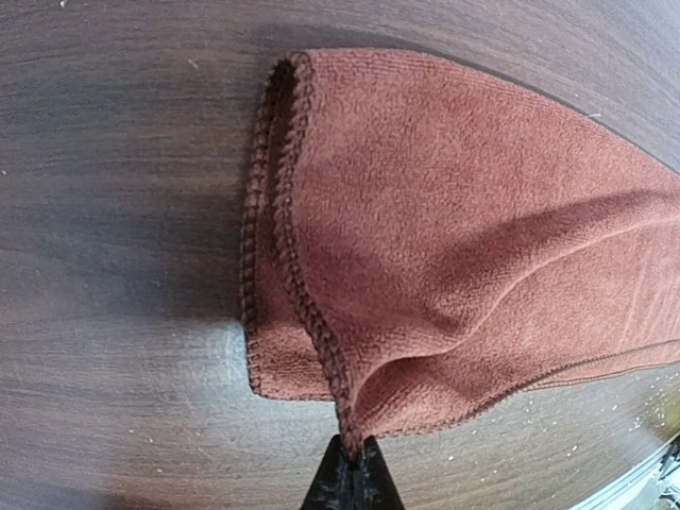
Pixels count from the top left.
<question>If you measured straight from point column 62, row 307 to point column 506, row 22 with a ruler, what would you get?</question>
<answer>8.2 inches</answer>
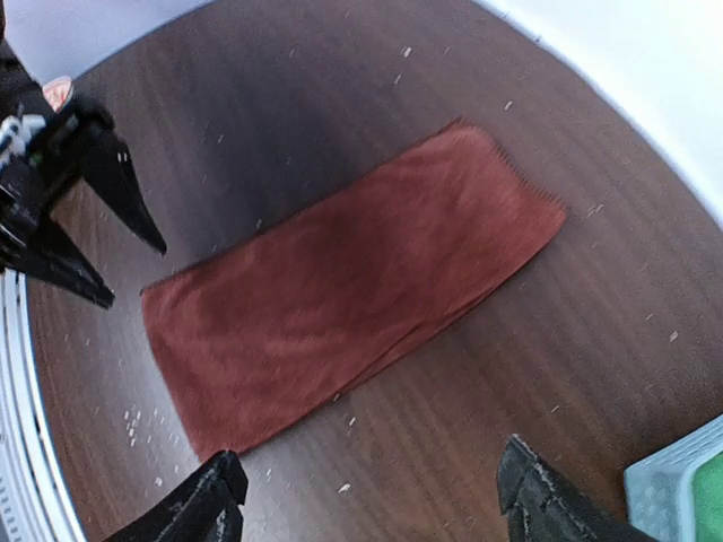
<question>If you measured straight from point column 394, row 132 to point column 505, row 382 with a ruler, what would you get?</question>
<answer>9.6 inches</answer>
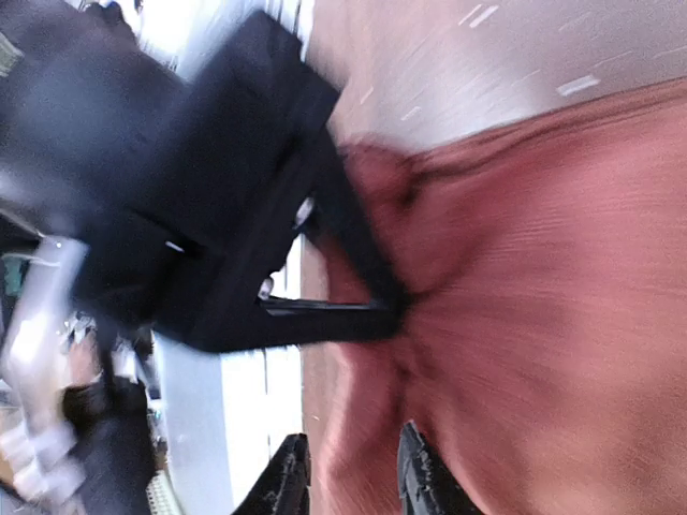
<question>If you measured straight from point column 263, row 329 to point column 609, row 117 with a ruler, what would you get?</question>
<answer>4.6 inches</answer>
